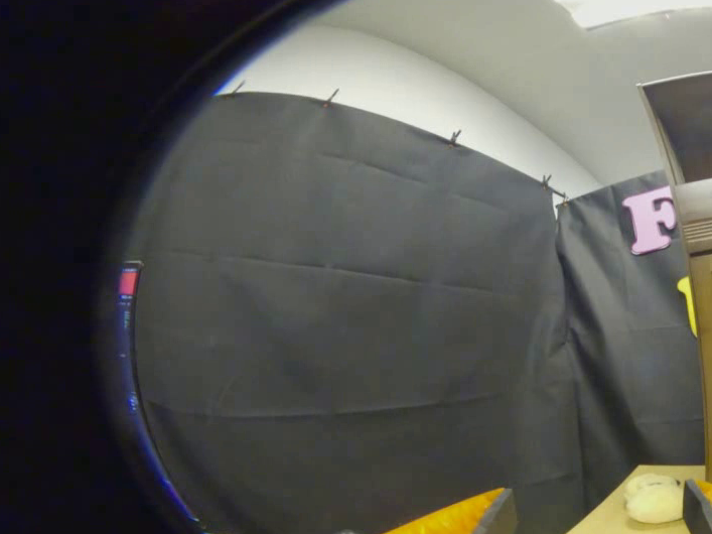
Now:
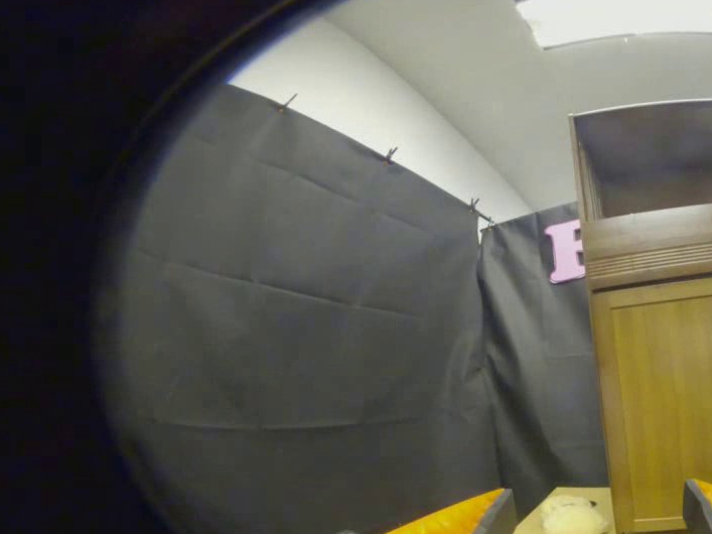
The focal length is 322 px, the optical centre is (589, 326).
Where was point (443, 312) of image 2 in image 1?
[525, 289]
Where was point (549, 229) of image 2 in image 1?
[627, 201]
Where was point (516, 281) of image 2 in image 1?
[596, 254]
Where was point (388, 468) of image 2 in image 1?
[467, 445]
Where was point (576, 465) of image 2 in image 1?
[660, 442]
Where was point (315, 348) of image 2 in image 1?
[393, 327]
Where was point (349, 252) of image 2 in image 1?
[424, 233]
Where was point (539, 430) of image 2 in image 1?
[623, 406]
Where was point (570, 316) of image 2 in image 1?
[655, 287]
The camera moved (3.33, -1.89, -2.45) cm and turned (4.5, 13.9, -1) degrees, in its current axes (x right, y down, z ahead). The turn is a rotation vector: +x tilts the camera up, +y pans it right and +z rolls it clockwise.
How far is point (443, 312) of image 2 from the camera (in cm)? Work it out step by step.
Match in image 1: (525, 289)
Lens distortion: too large to triangulate
Depth by eye ≈ 118.0 cm
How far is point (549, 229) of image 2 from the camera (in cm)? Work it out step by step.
Match in image 1: (627, 201)
Lens distortion: too large to triangulate
Depth by eye ≈ 139.2 cm
